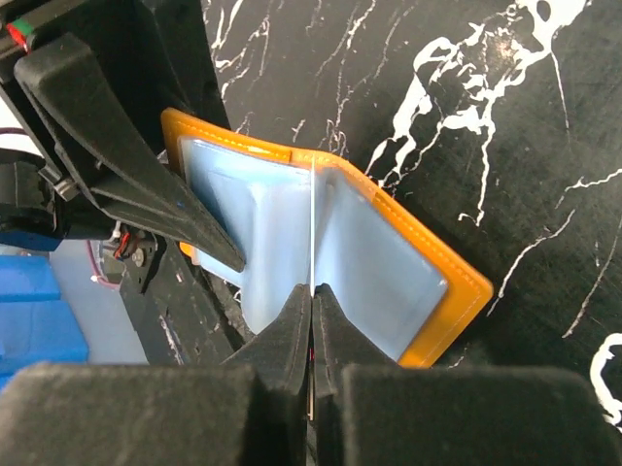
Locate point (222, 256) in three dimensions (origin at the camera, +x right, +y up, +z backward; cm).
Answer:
(-4.2, -1.1, -19.8)

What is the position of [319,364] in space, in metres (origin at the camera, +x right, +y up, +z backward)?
(0.002, -0.025, -0.079)

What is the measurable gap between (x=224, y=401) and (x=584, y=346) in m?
0.163

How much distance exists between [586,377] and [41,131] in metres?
0.231

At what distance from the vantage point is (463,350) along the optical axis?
0.185m

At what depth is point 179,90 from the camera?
0.174 meters

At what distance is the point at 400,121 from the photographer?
214mm

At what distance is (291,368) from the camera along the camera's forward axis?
2.97 inches

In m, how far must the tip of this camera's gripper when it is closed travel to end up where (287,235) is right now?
0.043

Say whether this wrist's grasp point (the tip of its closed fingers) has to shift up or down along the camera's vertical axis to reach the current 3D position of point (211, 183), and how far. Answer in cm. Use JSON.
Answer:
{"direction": "up", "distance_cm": 4.3}

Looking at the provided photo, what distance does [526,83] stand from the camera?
0.170 m

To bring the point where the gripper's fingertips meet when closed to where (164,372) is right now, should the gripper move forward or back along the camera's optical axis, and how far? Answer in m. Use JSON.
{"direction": "back", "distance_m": 0.116}

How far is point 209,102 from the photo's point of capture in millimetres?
186

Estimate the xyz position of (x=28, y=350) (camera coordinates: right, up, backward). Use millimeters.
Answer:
(-348, -146, -519)

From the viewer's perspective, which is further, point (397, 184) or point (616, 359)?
point (397, 184)

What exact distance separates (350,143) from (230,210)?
8.6 cm

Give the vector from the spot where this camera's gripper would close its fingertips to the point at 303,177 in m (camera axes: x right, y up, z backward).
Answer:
(-0.003, 0.043, -0.024)

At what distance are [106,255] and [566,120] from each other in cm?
50.2

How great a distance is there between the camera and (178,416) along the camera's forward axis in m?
0.031

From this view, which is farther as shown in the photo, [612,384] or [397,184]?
[397,184]

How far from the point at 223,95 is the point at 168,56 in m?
0.182

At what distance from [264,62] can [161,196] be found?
0.165 meters

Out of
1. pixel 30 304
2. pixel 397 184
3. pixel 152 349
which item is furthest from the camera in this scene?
pixel 30 304

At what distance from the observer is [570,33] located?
0.520 feet

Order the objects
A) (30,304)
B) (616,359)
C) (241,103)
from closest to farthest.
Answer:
(616,359), (241,103), (30,304)

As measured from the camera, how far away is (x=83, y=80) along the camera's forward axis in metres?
0.139

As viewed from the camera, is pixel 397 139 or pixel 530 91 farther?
pixel 397 139
